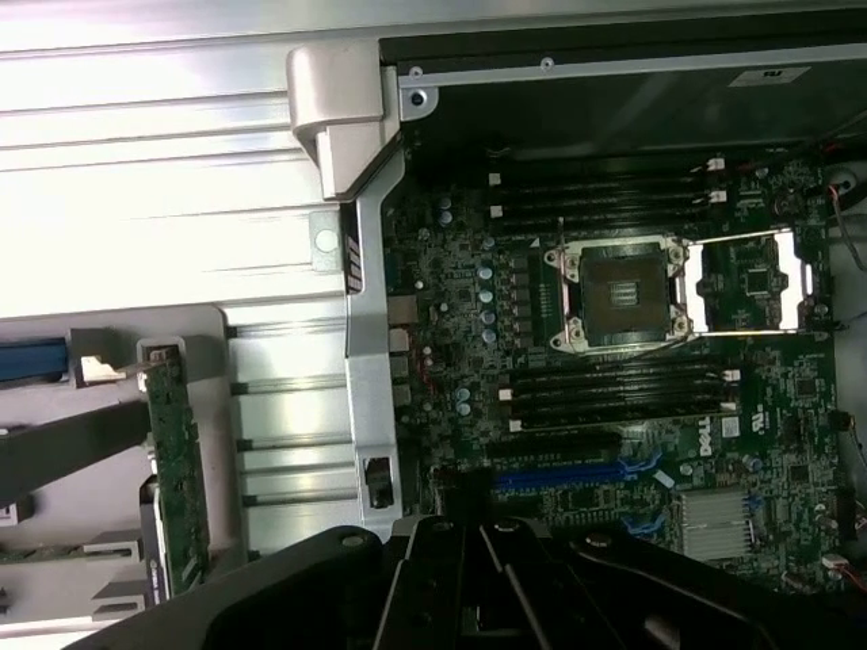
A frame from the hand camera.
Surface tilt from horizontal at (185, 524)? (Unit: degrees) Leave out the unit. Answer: 86
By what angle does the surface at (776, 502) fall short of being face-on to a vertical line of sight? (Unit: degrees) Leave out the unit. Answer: 2
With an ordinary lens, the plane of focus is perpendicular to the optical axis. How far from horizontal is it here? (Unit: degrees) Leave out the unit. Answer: 2
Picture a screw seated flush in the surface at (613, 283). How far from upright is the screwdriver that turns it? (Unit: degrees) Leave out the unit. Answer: 2
